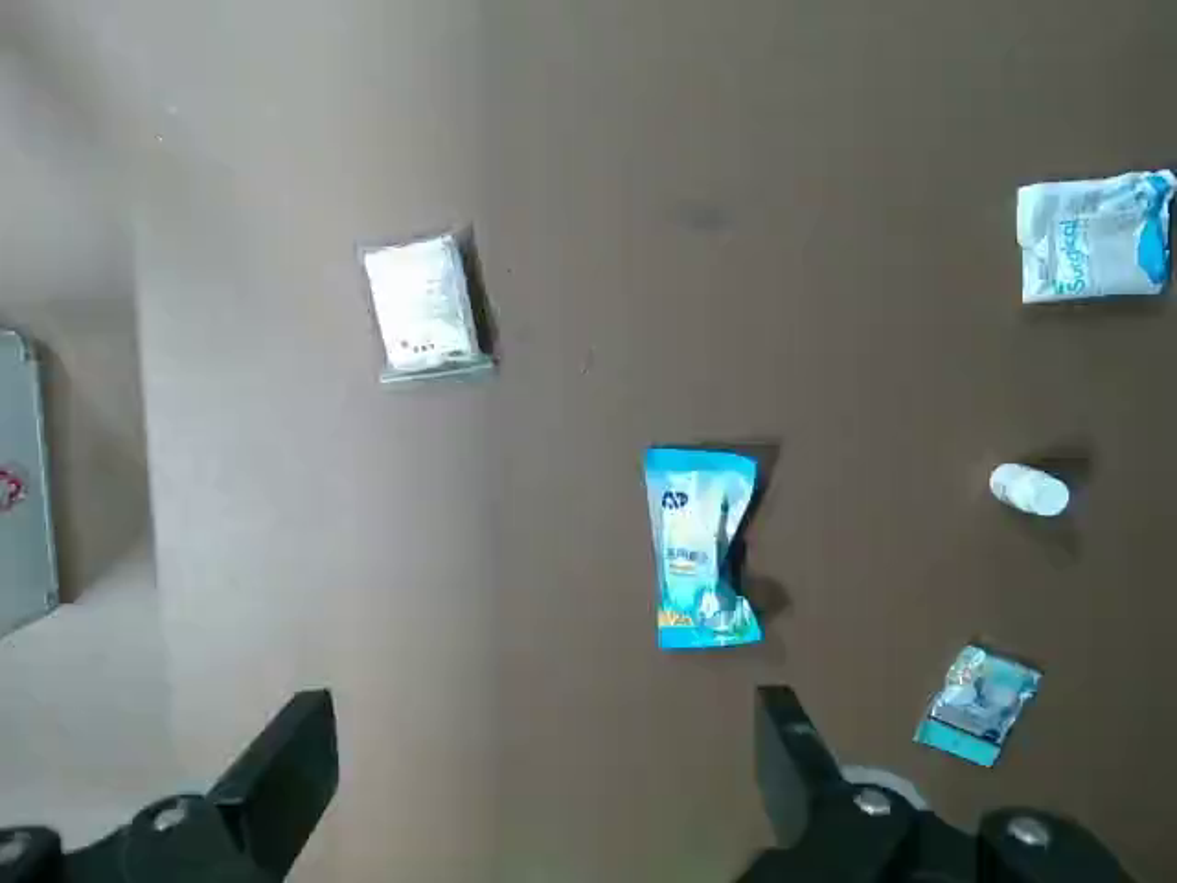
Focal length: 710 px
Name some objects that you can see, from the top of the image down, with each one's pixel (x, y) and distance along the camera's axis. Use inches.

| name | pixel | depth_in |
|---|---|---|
| white wipes packet | [1078, 240] | 21.5 |
| clear plastic packet | [420, 293] | 22.0 |
| white plastic bottle | [1034, 492] | 21.3 |
| blue toothpaste packet | [697, 501] | 23.3 |
| grey metal case | [28, 567] | 23.5 |
| blue toothpaste packet | [982, 696] | 24.1 |

